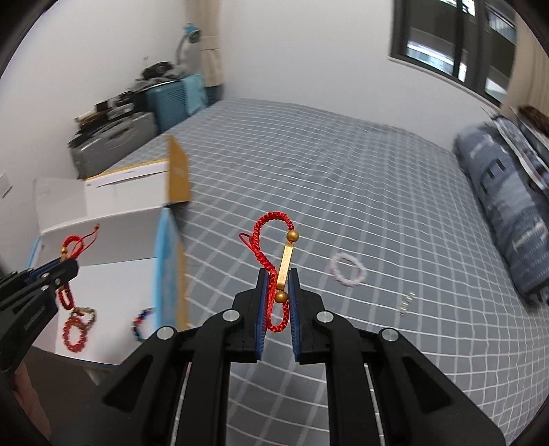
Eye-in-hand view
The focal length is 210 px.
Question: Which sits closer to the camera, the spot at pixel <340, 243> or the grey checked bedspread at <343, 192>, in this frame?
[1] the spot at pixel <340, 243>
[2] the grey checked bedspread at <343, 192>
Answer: [1] the spot at pixel <340, 243>

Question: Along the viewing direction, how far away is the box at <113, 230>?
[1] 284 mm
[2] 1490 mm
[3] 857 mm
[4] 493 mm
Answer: [1] 284 mm

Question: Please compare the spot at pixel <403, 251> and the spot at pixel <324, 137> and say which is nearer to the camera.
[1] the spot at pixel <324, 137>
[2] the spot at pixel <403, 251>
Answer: [2] the spot at pixel <403, 251>

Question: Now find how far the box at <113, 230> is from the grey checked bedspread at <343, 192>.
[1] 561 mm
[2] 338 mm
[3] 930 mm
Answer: [1] 561 mm

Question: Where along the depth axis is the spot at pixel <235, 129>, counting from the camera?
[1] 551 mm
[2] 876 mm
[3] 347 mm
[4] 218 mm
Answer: [2] 876 mm

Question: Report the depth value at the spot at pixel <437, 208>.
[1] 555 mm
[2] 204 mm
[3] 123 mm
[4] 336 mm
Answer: [1] 555 mm

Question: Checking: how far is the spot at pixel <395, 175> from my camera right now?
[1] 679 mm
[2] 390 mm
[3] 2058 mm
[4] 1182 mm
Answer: [1] 679 mm

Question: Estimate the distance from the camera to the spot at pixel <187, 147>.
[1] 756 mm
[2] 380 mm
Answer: [1] 756 mm

